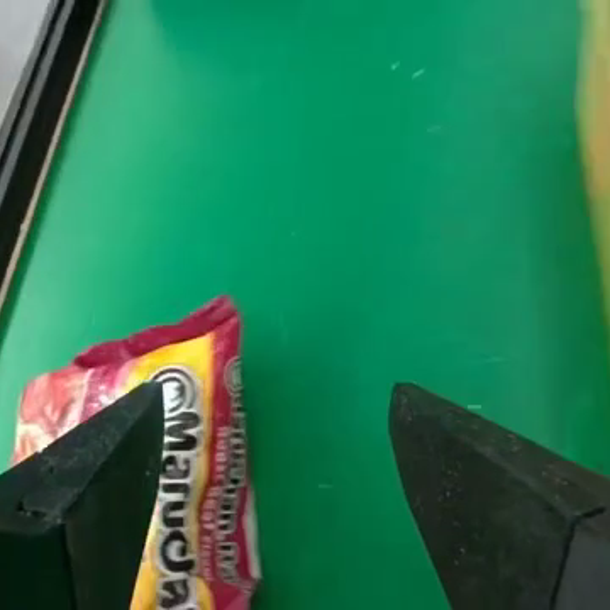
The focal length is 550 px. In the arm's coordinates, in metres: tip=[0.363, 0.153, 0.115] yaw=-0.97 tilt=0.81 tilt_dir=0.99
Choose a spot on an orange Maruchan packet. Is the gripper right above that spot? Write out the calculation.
Orange Maruchan packet: pixel (199, 573)
Going straight down, the gripper lands at: (369, 466)
Gap right in the picture ≈ -0.055 m
Gap up in the picture ≈ -0.035 m
Picture right, in the arm's axes = (cos(yaw), sin(yaw)) = (cos(-0.97), sin(-0.97)) = (0.565, -0.825)
Picture up, in the arm's axes = (-sin(yaw), cos(yaw)) = (0.825, 0.565)
Move = gap right * picture right + gap up * picture up = -0.055 * (0.565, -0.825) + (-0.035) * (0.825, 0.565) = (-0.060, 0.026) m
New position = tip + move = (0.363, 0.153) + (-0.060, 0.026) = (0.303, 0.179) m
Distance to move = sqrt((-0.060)^2 + 0.026^2) = 0.065 m
Lined up (within 0.02 m)? 0.065 >= 0.02, so no
